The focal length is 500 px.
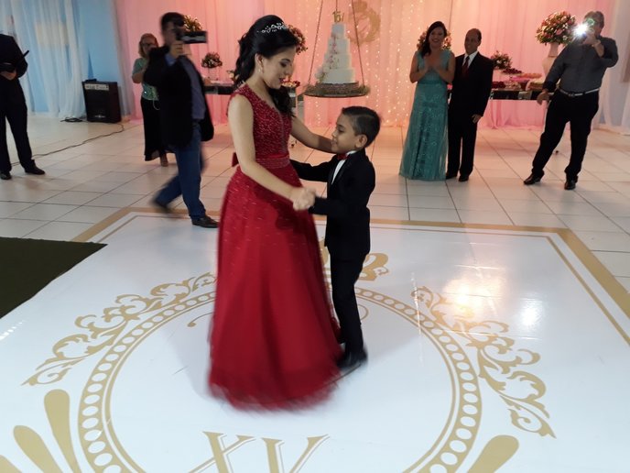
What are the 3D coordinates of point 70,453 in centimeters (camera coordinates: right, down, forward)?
(-86, 76, 176)

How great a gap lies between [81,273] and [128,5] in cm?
665

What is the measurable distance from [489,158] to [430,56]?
5.93 feet

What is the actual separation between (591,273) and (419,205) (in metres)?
1.58

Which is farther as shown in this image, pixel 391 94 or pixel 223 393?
pixel 391 94

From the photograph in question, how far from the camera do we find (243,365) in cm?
193

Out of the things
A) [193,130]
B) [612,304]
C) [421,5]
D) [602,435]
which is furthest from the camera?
[421,5]

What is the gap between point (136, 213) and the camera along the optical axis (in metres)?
4.12

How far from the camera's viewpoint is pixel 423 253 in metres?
3.39

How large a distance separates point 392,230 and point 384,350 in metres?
1.58

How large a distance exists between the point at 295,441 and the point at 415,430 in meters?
0.45

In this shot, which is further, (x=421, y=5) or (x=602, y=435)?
(x=421, y=5)

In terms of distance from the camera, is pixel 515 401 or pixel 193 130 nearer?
pixel 515 401

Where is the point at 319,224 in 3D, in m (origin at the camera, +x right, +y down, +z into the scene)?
(0.03, -0.10, 3.91)

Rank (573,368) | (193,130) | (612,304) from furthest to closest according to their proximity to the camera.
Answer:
(193,130), (612,304), (573,368)

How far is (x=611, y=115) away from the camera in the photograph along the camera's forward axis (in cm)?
766

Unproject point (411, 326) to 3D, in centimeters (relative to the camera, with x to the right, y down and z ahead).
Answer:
(49, 45, 253)

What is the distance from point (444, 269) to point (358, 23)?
18.4ft

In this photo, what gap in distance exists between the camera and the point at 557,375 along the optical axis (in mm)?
2178

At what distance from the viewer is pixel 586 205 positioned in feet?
14.3

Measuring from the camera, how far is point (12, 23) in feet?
27.7

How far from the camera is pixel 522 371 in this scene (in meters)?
2.20

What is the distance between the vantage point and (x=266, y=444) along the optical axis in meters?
1.81
